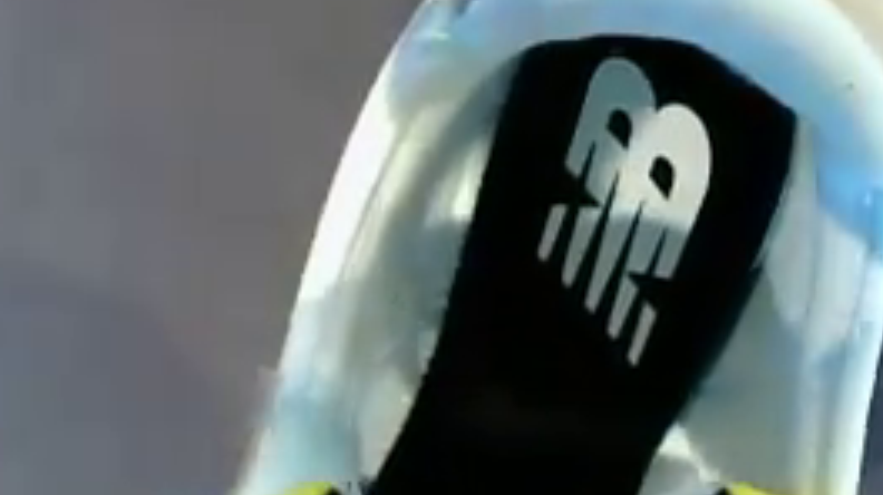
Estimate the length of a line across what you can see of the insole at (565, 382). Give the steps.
True size ≈ 5.2 cm
Endpoints: (438, 342), (677, 418)
Size in the image = √((677 − 438)² + (418 − 342)²) = 251 px
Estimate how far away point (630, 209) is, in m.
0.133
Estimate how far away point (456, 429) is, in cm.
14.2
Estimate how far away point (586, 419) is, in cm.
14.1
